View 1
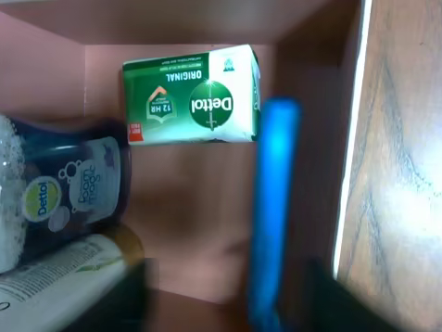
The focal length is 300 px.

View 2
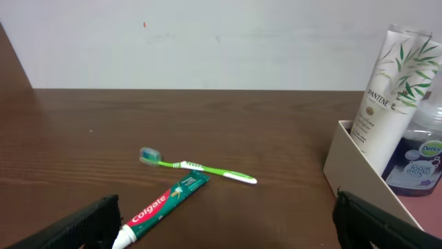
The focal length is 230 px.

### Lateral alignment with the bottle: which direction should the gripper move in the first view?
left

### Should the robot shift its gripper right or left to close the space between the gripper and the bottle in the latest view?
right

